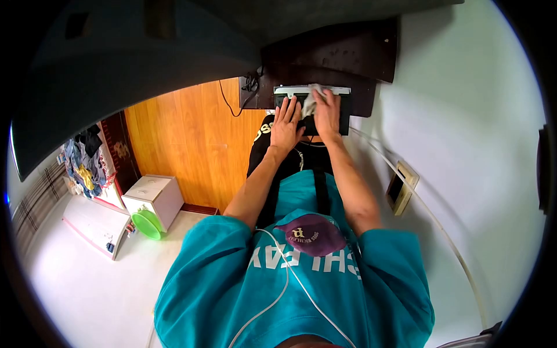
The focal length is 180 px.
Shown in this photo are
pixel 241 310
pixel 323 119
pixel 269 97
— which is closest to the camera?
pixel 241 310

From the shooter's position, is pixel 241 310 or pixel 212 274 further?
pixel 212 274

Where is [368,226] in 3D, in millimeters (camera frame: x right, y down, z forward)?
(171, 108, 299)

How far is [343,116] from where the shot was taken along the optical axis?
55.7 cm

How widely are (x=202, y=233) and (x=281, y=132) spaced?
0.349 m

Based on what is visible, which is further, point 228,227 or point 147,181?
point 147,181

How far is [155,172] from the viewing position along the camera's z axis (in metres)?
1.508

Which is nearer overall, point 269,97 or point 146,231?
point 269,97

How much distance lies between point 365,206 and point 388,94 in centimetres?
40.6

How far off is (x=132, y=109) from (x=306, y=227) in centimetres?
177.0

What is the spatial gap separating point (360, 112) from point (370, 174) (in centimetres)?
23.6

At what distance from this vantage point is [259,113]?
4.068ft

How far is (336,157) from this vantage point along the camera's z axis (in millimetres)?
428

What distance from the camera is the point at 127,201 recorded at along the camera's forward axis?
1.145 meters

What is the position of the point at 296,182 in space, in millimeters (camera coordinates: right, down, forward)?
(47, 31, 472)

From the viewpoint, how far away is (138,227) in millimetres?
1262

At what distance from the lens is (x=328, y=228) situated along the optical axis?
0.984ft

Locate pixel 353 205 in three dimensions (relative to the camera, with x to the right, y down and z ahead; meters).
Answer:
(0.155, 0.072, 0.342)

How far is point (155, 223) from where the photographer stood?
1164 mm

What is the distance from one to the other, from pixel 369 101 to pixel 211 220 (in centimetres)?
62.6

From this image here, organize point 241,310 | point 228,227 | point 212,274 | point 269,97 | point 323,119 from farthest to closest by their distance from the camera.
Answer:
point 269,97
point 323,119
point 228,227
point 212,274
point 241,310

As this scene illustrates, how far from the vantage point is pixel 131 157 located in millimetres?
1315

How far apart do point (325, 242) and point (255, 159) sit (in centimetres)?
37.5
